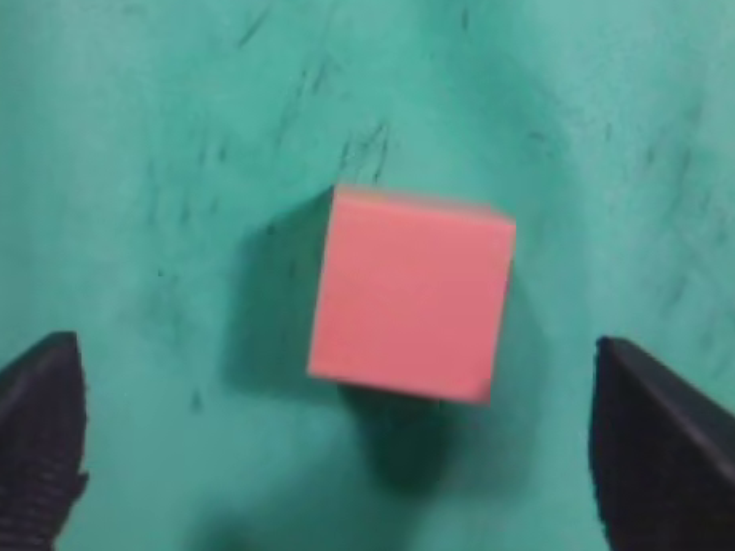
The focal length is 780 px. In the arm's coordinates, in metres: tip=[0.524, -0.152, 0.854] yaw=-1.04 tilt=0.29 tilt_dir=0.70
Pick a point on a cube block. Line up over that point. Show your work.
Cube block: pixel (413, 294)
Spot straight below the gripper: (335, 312)
Offset right in the image: about 0.013 m
Offset up in the image: about 0.003 m
Image right, in the arm's axes = (cos(yaw), sin(yaw)) = (cos(-1.04), sin(-1.04)) = (0.506, -0.862)
Image up, in the arm's axes = (-sin(yaw), cos(yaw)) = (0.862, 0.506)
Move = offset right * image right + offset up * image up = 0.013 * (0.506, -0.862) + 0.003 * (0.862, 0.506) = (0.009, -0.010) m
Goal = tip + move = (0.524, -0.152) + (0.009, -0.010) = (0.533, -0.162) m
Length of the move = sqrt(0.009^2 + (-0.010)^2) = 0.013 m
Lined up already (within 0.02 m)? 0.013 < 0.02, so yes
